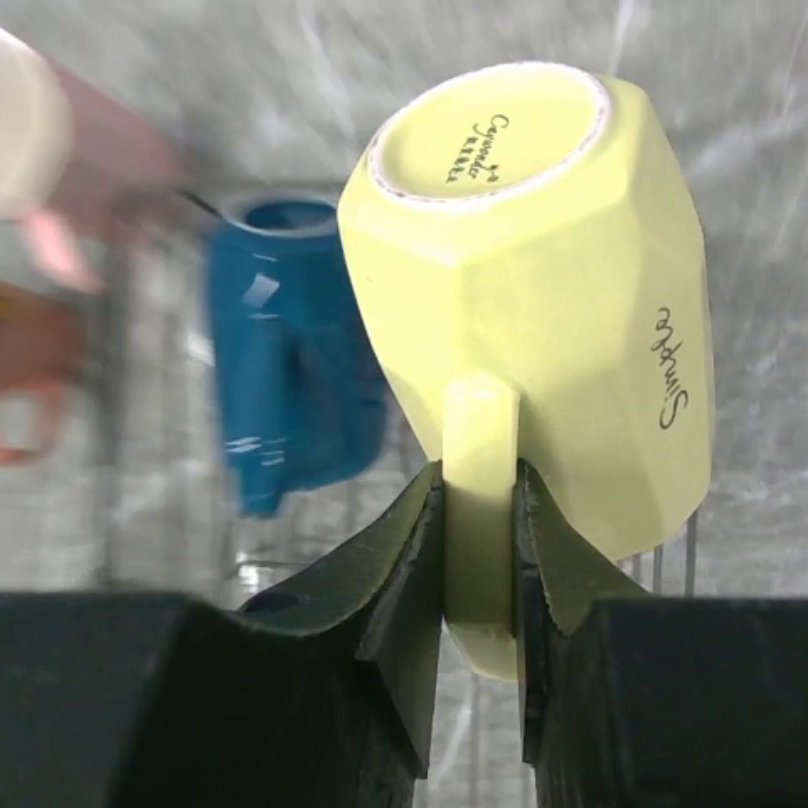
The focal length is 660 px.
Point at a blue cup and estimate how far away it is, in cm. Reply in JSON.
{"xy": [298, 377], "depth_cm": 26.2}
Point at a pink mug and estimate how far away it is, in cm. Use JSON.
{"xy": [47, 150], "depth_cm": 28.5}
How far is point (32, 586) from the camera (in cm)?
42.1
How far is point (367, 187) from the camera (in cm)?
12.2
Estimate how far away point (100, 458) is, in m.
0.411
